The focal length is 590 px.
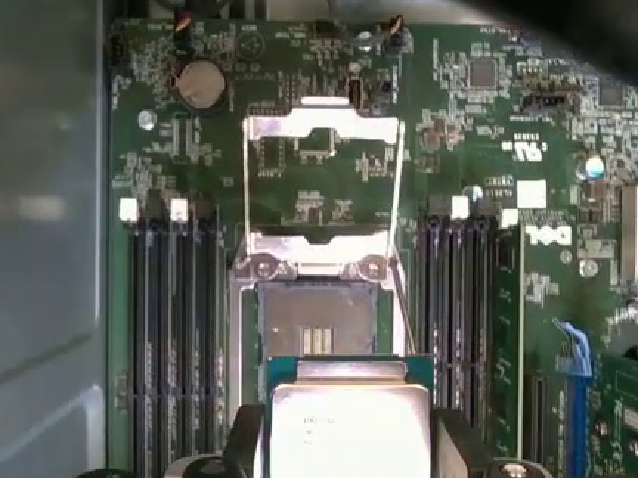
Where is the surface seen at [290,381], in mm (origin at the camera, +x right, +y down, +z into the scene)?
(-8, 37, 151)

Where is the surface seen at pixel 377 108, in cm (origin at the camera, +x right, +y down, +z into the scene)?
(2.5, -5.7, 25.5)

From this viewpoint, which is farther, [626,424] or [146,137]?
[146,137]

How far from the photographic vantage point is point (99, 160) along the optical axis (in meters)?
0.242

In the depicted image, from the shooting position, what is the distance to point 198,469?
4.36 inches

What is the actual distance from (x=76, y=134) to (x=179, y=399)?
117mm

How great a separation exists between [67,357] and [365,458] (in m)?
0.122

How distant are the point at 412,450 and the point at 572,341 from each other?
0.455 ft

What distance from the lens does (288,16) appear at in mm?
266

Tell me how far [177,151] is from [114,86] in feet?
0.128

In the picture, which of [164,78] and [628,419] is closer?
[628,419]

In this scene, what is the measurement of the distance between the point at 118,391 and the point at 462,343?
0.490 feet

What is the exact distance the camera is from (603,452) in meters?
0.235

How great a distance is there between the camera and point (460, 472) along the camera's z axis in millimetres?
125

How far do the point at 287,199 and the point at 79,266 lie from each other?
0.089 m

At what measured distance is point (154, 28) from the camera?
0.822 feet

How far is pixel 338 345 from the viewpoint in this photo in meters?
0.251

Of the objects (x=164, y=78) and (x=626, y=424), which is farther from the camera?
(x=164, y=78)

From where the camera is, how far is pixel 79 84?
222mm

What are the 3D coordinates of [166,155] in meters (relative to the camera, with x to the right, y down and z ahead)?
(-0.066, -0.036, 0.250)

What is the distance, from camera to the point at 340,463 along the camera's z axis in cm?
14.8
